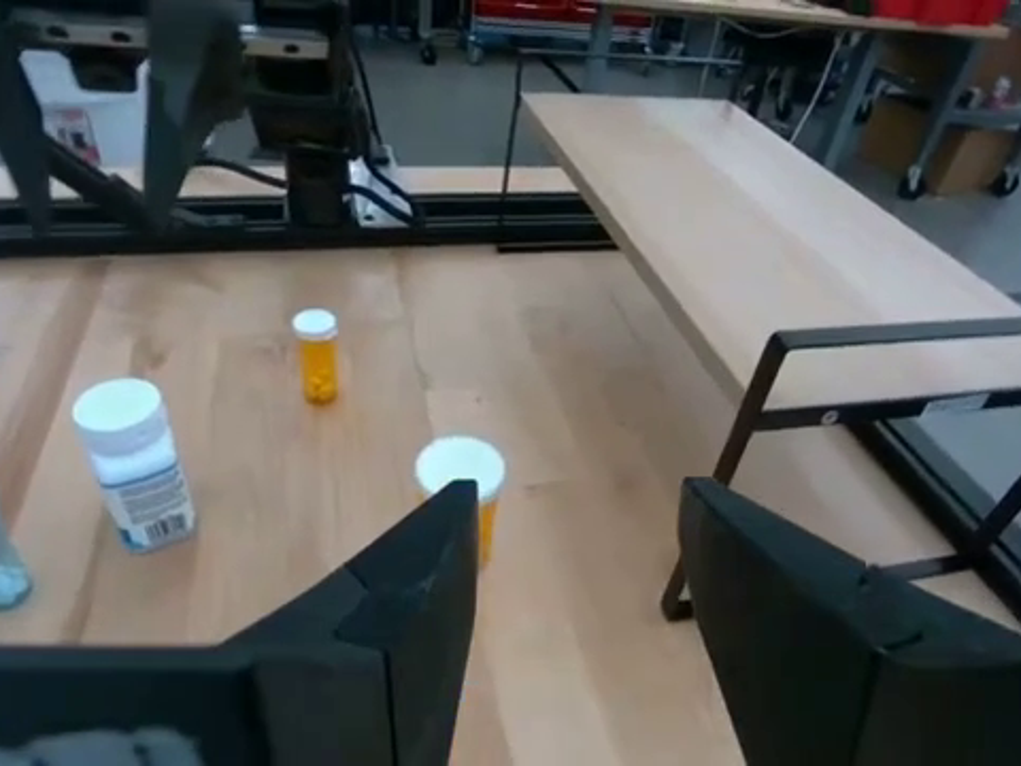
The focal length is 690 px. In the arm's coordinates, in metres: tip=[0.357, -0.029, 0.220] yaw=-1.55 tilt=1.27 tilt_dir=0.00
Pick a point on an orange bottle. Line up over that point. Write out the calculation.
Orange bottle: at (462, 458)
Spot straight below the gripper: below the image
Gap right in the image ≈ -0.024 m
Gap up in the image ≈ 0.177 m
Image right, in the arm's axes = (cos(yaw), sin(yaw)) = (cos(-1.55), sin(-1.55)) = (0.021, -1.000)
Image up, in the arm's axes = (-sin(yaw), cos(yaw)) = (1.000, 0.021)
Move = gap right * image right + gap up * image up = -0.024 * (0.021, -1.000) + 0.177 * (1.000, 0.021) = (0.176, 0.028) m
New position = tip + move = (0.357, -0.029) + (0.176, 0.028) = (0.533, -0.001) m
Distance to move = sqrt(0.176^2 + 0.028^2) = 0.178 m
Lined up to begin with (within 0.02 m)? 0.178 >= 0.02, so no
